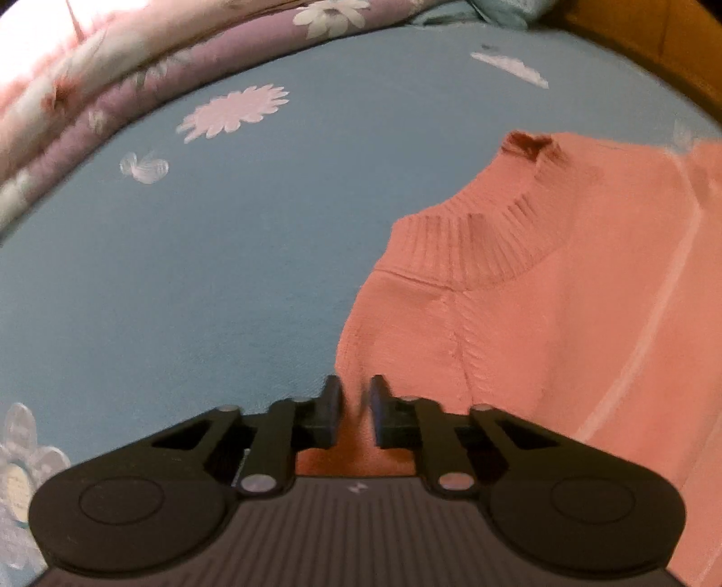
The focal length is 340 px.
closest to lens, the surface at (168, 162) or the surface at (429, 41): the surface at (168, 162)
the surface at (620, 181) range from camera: 20.4 cm
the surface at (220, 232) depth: 23.3 cm
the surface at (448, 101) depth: 30.5 cm
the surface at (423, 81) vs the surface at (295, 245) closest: the surface at (295, 245)
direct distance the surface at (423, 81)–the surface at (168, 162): 31.4 cm
